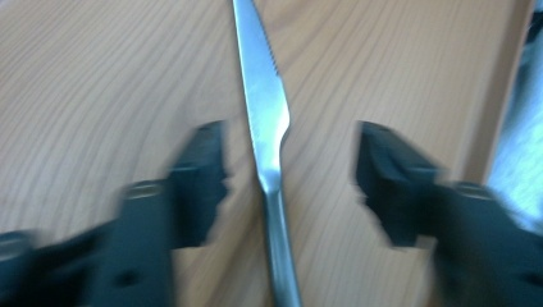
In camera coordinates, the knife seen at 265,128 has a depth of 0.142 meters.
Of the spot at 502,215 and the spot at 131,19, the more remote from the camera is the spot at 131,19.
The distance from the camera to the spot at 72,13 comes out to 0.140 meters.
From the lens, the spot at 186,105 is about 0.139 meters away.
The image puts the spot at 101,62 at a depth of 0.137 meters.
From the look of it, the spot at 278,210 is 0.134 meters from the camera.
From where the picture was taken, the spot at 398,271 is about 0.138 meters away.
